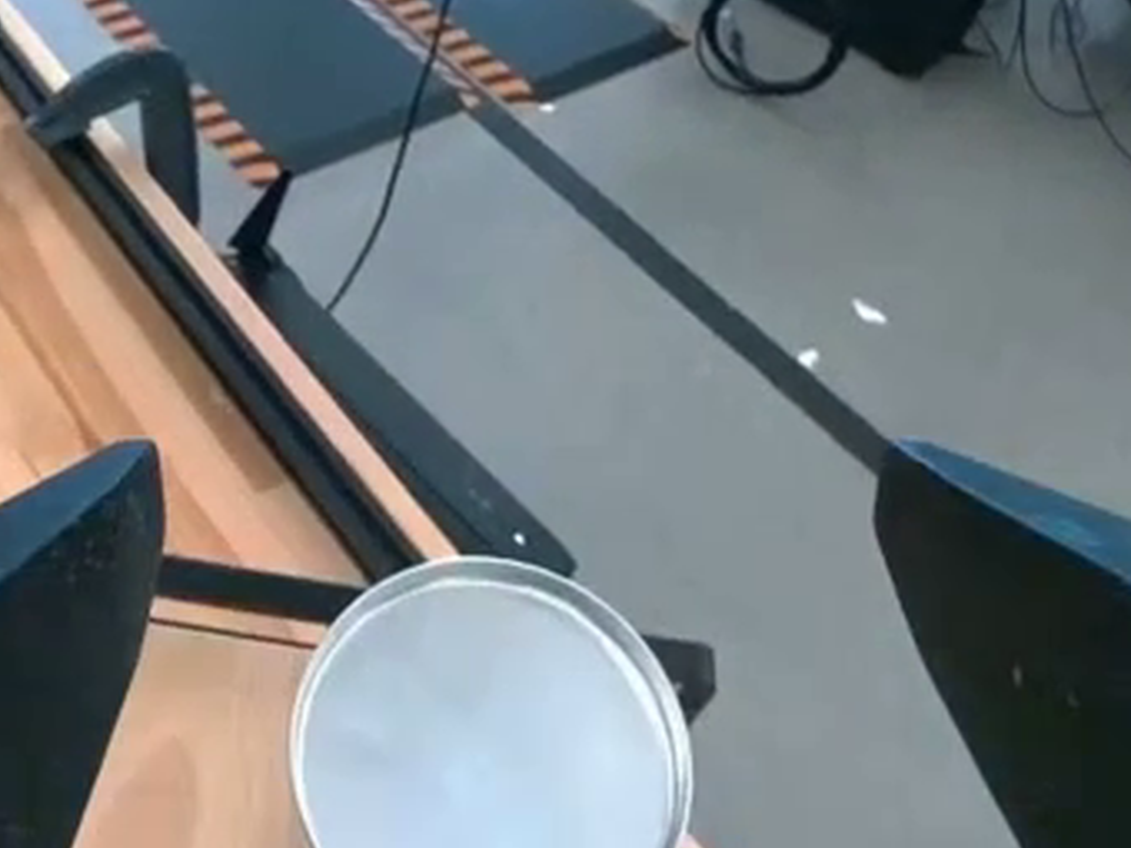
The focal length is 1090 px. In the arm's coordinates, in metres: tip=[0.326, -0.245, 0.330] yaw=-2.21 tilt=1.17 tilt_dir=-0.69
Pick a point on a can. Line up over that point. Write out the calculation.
Can: at (490, 753)
Where the gripper would land: (440, 823)
Error right in the image ≈ 0.009 m
Error up in the image ≈ 0.012 m
Image right, in the arm's axes = (cos(yaw), sin(yaw)) = (cos(-2.21), sin(-2.21)) = (-0.597, -0.803)
Image up, in the arm's axes = (-sin(yaw), cos(yaw)) = (0.803, -0.597)
Move = error right × image right + error up × image up = 0.009 × (-0.597, -0.803) + 0.012 × (0.803, -0.597) = (0.004, -0.014) m
Target = tip + move = (0.326, -0.245) + (0.004, -0.014) = (0.330, -0.259) m
Length of the move = √(0.004² + (-0.014)²) = 0.015 m
Lined up to begin with (within 0.02 m)? 0.015 < 0.02, so yes
